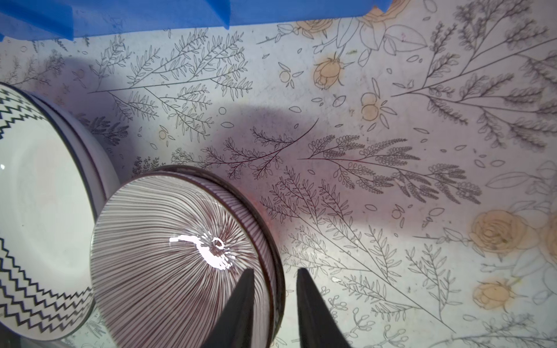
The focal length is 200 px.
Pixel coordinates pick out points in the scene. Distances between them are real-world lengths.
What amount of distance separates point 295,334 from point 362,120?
16.9 cm

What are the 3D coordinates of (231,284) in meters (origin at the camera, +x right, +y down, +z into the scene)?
(-0.031, 0.077, 0.140)

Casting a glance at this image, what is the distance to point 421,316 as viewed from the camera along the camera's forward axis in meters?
0.14

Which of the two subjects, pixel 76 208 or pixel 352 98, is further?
pixel 76 208

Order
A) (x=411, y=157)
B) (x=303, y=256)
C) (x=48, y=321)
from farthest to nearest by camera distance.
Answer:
(x=48, y=321), (x=303, y=256), (x=411, y=157)

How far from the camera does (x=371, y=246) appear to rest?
14.1cm

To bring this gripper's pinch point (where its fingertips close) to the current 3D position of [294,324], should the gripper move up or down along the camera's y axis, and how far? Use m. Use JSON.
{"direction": "down", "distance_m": 0.070}

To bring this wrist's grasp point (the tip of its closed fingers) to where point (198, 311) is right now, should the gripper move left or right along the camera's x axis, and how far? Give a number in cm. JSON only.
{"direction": "left", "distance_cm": 5.3}

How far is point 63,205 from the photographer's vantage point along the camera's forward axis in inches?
7.93

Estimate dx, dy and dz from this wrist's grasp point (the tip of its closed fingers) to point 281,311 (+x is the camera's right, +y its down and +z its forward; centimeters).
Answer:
(0.4, 1.5, 0.2)

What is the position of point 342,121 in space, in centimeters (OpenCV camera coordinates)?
(4.7, -3.2, 13.7)

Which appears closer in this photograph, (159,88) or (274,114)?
(274,114)

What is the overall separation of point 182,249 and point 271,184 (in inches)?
3.11

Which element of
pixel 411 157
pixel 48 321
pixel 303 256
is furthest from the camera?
pixel 48 321

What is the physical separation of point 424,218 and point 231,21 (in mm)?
185

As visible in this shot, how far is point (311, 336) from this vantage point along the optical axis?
0.198 ft

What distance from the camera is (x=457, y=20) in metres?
0.12

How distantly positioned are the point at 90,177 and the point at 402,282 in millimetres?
229

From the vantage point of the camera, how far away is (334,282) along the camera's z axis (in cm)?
15.1

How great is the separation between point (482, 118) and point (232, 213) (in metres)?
0.15

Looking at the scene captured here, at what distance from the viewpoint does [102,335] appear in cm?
22.6

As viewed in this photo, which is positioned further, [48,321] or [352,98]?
[48,321]

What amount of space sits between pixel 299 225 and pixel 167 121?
0.463 ft

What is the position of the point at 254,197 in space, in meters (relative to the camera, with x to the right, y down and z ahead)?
(-0.017, 0.021, 0.159)

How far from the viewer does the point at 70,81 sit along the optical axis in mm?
195

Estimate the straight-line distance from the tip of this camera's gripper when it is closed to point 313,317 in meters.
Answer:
0.03

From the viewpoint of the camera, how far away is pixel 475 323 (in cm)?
13.0
